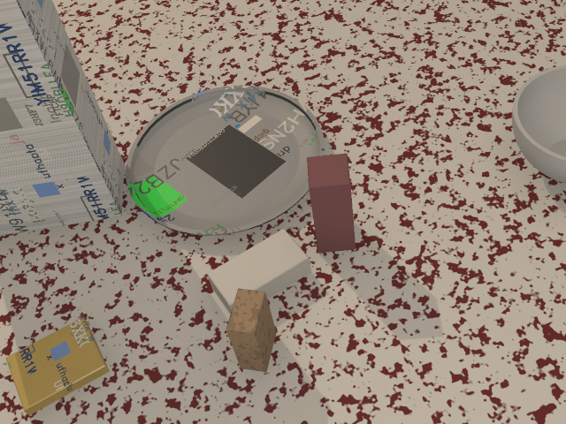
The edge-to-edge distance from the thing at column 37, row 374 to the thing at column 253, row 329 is 94 mm.
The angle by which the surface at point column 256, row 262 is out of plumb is 90 degrees.
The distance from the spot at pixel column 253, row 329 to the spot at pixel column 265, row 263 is 82 mm.
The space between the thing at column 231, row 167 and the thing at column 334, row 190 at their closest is 19 mm.
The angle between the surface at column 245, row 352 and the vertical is 0 degrees.
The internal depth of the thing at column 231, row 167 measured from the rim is 10 mm.
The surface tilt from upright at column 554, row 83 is 10 degrees.
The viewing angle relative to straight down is 39 degrees.
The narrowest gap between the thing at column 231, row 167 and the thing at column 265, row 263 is 18 mm.
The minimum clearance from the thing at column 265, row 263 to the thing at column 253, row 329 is 14 mm.
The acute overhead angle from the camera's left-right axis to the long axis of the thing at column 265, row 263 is 33 degrees.
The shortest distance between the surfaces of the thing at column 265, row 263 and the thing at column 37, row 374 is 92 mm.
